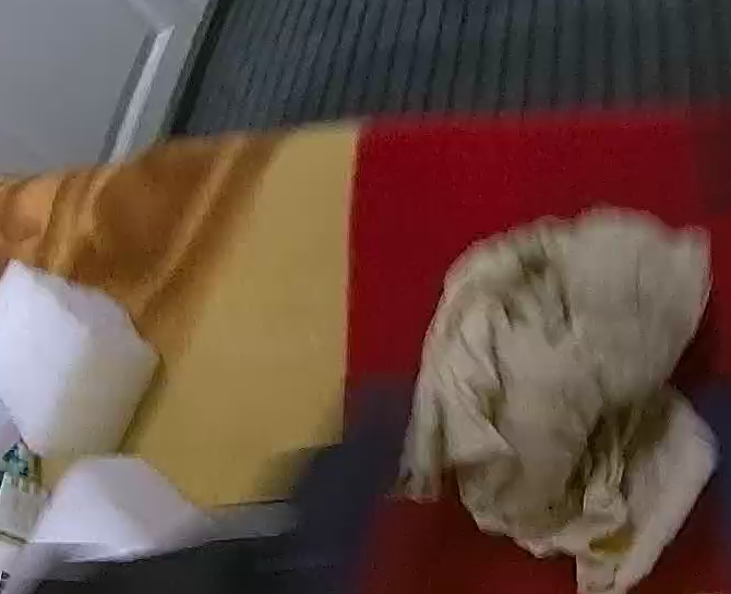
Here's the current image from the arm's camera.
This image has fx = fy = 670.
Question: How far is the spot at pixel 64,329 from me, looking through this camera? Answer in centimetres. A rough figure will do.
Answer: About 17 cm

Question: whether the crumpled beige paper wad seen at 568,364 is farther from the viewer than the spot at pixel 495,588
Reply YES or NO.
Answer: NO

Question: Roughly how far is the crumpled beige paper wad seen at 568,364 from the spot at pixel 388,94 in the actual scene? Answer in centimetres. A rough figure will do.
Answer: About 83 cm

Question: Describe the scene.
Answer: A crumpled beige item lies on a surface with red, yellow and dark blue areas, and a brown-orange pattern to the left. White objects sit at the left edge, and a dark ribbed surface runs along the top. The picture is somewhat blurry.

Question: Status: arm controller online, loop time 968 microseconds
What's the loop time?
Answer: 968 microseconds

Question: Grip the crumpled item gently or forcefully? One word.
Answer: Gently

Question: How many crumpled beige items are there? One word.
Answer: One

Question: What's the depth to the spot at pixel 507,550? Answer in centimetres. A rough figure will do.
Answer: About 13 cm

